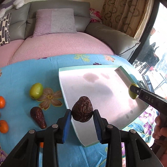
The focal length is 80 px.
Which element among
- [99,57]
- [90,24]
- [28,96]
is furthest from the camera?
[90,24]

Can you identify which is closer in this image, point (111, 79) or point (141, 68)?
point (111, 79)

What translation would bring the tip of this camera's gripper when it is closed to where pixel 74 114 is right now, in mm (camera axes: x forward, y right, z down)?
(-12, -10, 1)

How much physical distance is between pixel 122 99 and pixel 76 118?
0.20 metres

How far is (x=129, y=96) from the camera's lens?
0.27 metres

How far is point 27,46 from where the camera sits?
0.37 m

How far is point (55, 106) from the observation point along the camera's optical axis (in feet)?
0.62

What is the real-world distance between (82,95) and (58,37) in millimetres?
500

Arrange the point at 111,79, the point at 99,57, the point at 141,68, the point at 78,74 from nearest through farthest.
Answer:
1. the point at 78,74
2. the point at 111,79
3. the point at 99,57
4. the point at 141,68

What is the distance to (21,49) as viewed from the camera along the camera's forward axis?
1.170ft

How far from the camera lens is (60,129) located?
70 mm

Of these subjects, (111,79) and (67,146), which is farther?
(111,79)

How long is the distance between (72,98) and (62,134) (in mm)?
146

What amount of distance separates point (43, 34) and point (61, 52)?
36.8cm

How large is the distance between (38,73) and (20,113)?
0.15 m

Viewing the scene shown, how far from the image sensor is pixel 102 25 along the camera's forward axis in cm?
74.6

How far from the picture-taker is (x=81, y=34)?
663 millimetres

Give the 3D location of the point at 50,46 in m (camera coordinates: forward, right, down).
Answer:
(0.392, -0.185, -0.220)

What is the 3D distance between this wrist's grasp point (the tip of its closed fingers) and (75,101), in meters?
0.08

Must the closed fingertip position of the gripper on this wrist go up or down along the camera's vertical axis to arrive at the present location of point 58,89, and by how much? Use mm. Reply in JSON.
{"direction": "up", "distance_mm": 28}

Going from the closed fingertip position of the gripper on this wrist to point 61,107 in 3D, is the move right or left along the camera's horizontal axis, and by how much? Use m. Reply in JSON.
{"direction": "left", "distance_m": 0.053}

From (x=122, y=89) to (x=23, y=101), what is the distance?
13.44 inches

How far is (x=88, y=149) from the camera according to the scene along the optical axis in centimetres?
13.1

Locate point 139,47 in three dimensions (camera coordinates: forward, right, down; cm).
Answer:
(79.2, 76.4, -51.9)

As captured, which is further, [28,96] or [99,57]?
[99,57]

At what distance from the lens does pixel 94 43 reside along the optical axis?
52.7cm

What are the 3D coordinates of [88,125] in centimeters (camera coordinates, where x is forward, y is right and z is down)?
(17.1, 1.3, 10.1)
